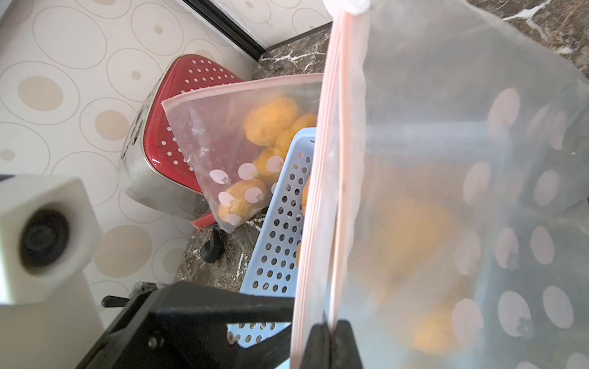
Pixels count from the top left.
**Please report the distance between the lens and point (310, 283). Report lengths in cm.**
Roughly 9.1 centimetres.

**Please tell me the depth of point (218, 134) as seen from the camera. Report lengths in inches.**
Approximately 14.8 inches.

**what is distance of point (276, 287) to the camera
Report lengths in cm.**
Somewhere near 38.6 centimetres.

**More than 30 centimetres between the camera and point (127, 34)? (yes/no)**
Yes

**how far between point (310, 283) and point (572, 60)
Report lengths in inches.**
13.2 inches

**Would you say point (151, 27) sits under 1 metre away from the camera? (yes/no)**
Yes

